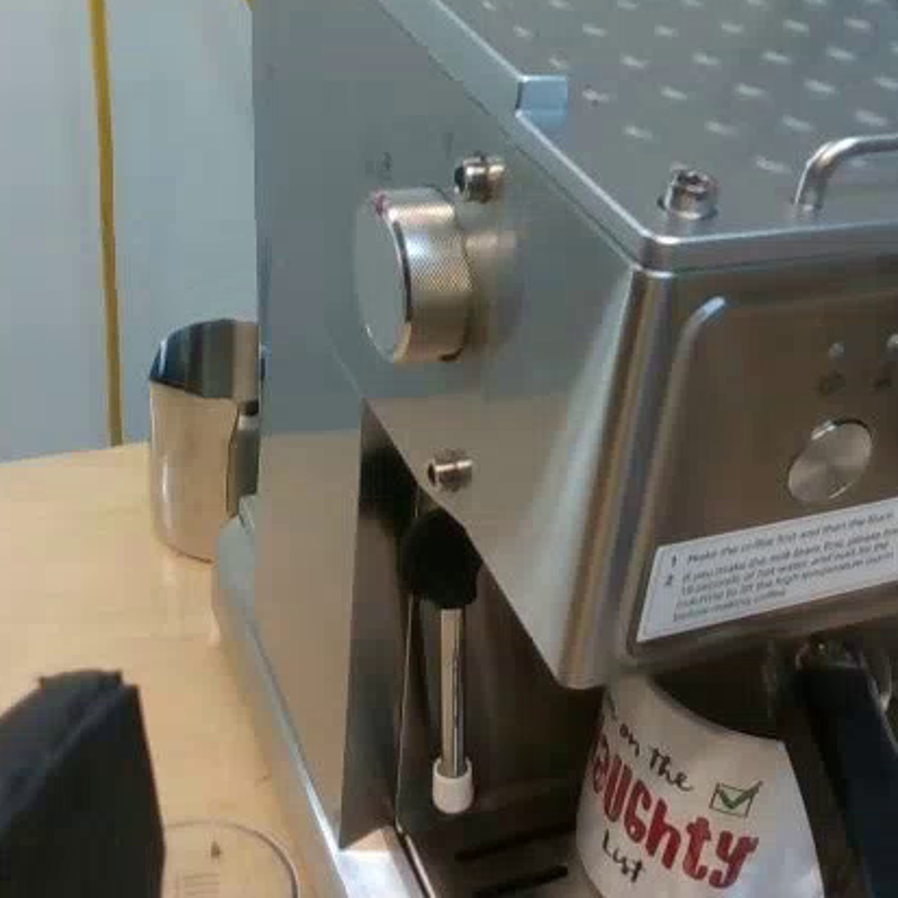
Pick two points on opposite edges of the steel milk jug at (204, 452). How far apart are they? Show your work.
Actual size ~ 11.0 cm
Edges: (204, 322), (204, 562)
Apparent size = 562 - 322 = 240 px
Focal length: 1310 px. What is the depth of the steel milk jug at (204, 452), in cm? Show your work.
Distance = focal length * actual size / apparent size = 1310 * 11.0 / 240 = 60.0 cm
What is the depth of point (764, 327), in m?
0.222
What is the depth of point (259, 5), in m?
0.388
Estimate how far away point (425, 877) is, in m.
0.422
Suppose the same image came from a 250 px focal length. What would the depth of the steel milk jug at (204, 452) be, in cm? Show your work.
Distance = focal length * actual size / apparent size = 250 * 11.0 / 240 = 11.5 cm
